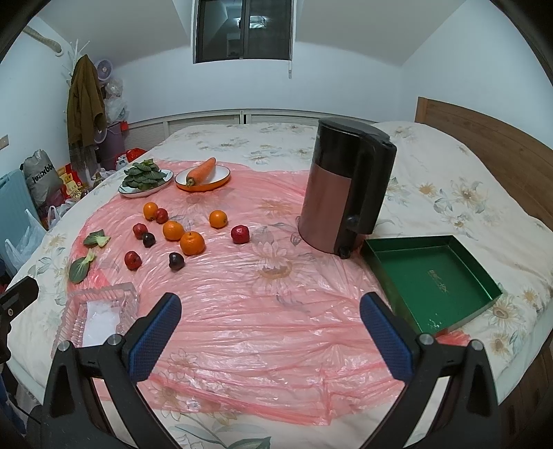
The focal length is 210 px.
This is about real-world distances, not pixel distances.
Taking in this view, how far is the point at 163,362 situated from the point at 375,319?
23.4 cm

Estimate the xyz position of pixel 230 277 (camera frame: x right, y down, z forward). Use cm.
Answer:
(-6.1, 7.0, 31.5)

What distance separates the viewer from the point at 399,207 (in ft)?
1.727

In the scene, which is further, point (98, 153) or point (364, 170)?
point (98, 153)

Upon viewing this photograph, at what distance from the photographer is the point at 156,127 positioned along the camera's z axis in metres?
1.793

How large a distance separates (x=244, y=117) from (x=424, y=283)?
79.12 inches

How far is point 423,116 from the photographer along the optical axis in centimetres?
124.7

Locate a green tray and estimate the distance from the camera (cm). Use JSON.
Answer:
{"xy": [432, 276], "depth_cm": 32.4}

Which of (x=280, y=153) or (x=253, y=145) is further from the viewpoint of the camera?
(x=253, y=145)

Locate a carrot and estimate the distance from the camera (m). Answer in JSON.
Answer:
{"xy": [202, 174], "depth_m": 0.573}

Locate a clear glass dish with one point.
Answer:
(95,316)

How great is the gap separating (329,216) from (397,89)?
223.6cm

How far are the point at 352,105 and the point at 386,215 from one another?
179.3 centimetres

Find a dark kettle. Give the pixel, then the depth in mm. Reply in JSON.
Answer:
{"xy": [346, 187], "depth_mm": 322}

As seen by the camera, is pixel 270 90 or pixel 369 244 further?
pixel 270 90

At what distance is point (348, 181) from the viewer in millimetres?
316

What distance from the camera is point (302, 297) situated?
29.2 centimetres

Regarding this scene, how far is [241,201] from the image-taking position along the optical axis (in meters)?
0.508

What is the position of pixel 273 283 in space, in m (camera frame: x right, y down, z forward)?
(0.005, 0.078, 0.312)

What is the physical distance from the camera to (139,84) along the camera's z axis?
1463 mm

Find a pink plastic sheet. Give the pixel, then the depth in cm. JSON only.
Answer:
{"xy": [263, 311], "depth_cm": 26.7}

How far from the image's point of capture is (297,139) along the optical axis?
1076mm
